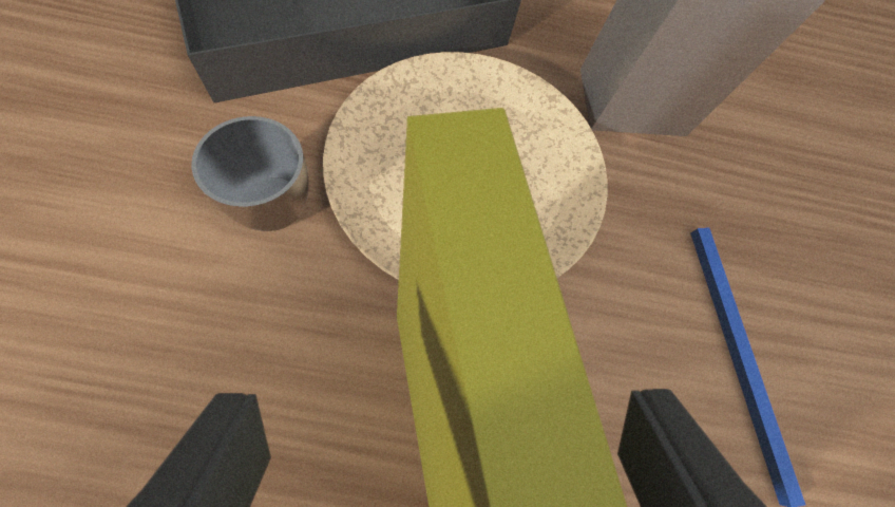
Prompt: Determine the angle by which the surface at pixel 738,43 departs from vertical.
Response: approx. 0 deg

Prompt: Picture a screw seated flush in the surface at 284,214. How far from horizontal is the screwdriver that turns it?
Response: approx. 7 deg

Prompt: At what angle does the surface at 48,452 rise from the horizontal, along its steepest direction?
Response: approx. 0 deg

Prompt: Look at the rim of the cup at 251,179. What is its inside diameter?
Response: approx. 0.055 m

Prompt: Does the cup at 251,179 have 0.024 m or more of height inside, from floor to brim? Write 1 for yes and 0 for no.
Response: 1

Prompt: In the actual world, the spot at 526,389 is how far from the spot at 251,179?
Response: approx. 0.273 m

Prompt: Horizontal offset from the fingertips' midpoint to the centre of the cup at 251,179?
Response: approx. 0.173 m

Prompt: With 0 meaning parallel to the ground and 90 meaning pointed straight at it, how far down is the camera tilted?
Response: approx. 67 deg

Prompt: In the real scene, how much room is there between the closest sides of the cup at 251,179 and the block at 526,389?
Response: approx. 0.086 m

